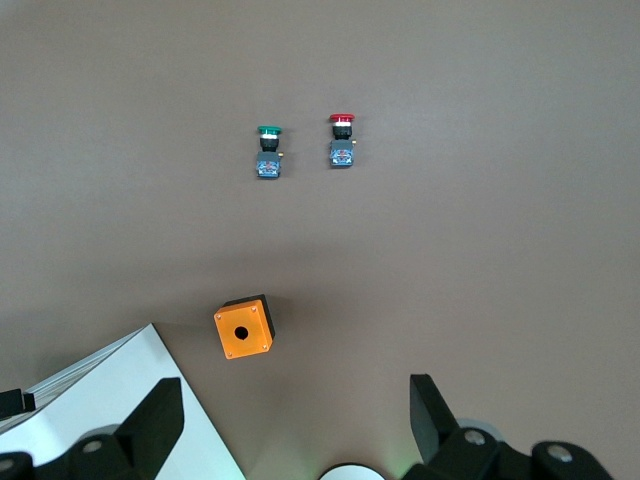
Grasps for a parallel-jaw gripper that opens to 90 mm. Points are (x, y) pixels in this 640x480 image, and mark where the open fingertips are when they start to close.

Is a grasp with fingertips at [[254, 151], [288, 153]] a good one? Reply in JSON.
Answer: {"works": true}

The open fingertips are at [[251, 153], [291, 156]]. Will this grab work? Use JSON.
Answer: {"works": true}

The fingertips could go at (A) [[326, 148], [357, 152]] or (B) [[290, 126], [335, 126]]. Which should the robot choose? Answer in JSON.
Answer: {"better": "A", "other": "finger_hits_object"}

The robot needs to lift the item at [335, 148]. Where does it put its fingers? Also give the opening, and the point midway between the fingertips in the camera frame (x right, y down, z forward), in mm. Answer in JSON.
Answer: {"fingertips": [[325, 141], [359, 141]], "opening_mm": 53, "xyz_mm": [32, -157, 607]}

